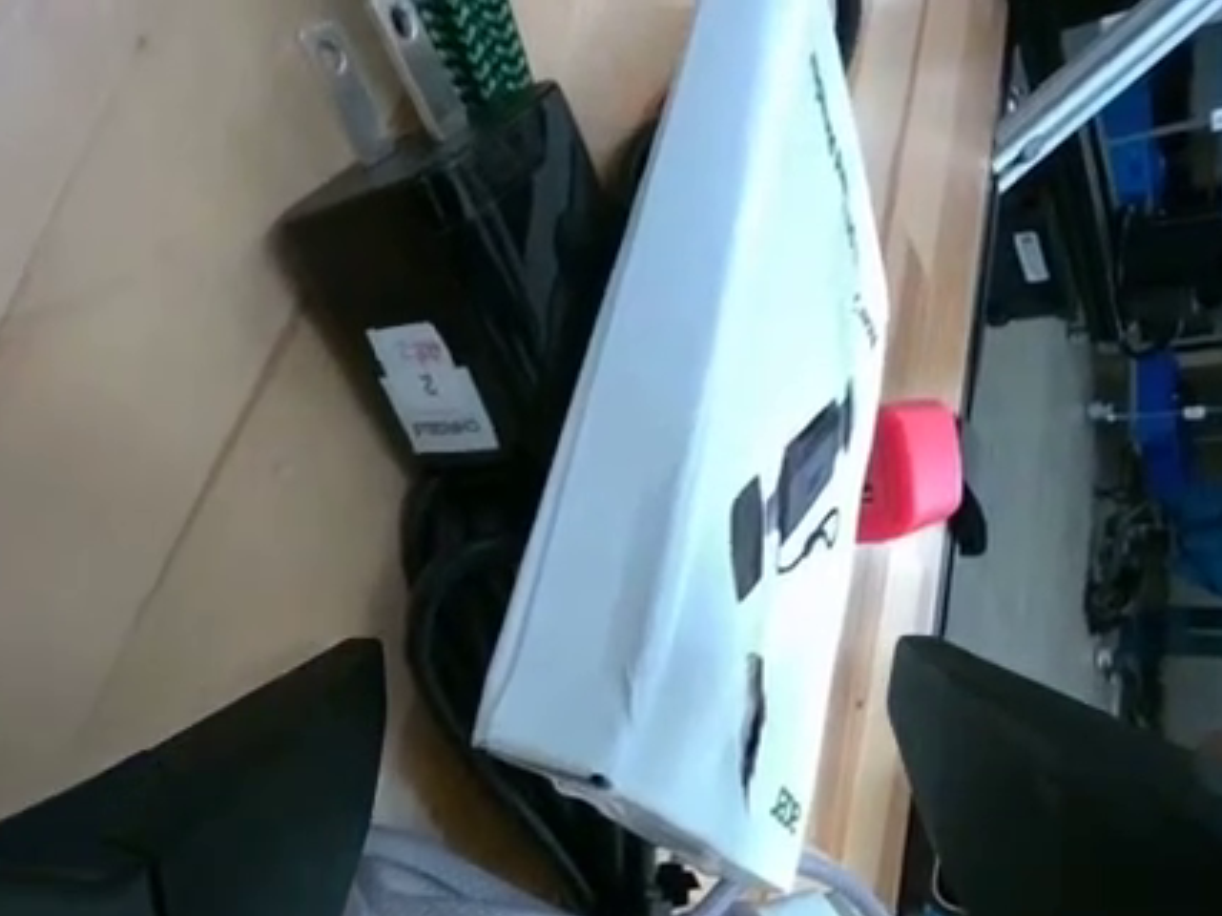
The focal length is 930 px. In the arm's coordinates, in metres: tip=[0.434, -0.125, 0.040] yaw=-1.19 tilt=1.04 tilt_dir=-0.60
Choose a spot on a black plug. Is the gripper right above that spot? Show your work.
Black plug: pixel (453, 253)
Spot straight below the gripper: (649, 680)
Gap right in the image ≈ -0.023 m
Gap up in the image ≈ 0.047 m
Image right, in the arm's axes = (cos(yaw), sin(yaw)) = (cos(-1.19), sin(-1.19)) = (0.372, -0.928)
Image up, in the arm's axes = (-sin(yaw), cos(yaw)) = (0.928, 0.372)
Move = gap right · image right + gap up · image up = -0.023 · (0.372, -0.928) + 0.047 · (0.928, 0.372) = (0.035, 0.039) m
Goal = tip + move = (0.434, -0.125) + (0.035, 0.039) = (0.469, -0.086) m
Distance to move = √(0.035² + 0.039²) = 0.052 m
Lined up (within 0.02 m)? 0.052 ≥ 0.02, so no
